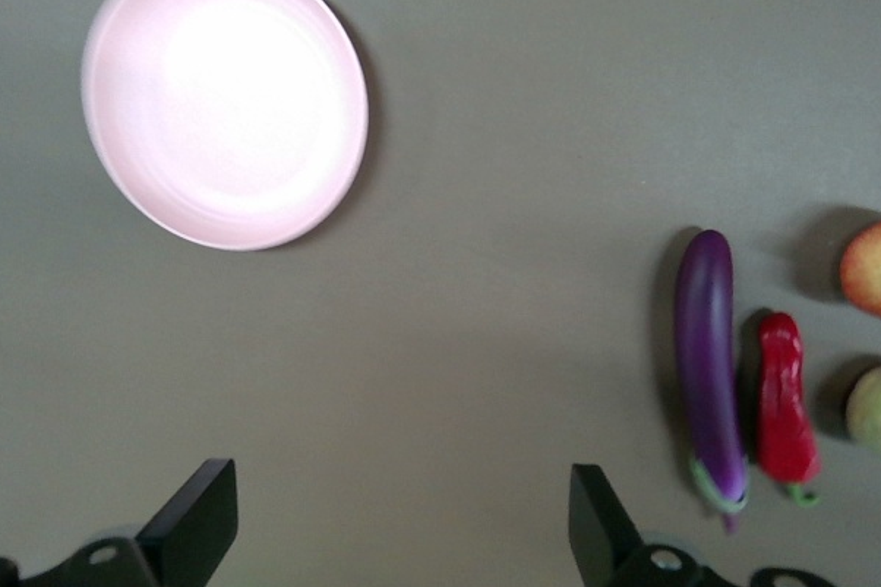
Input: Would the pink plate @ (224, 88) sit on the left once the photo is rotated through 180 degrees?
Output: No.
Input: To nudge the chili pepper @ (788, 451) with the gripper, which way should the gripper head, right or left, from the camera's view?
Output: Right.
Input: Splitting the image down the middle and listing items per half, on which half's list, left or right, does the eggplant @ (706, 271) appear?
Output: Right.
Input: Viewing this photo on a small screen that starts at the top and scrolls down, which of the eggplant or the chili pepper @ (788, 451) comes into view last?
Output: The chili pepper.
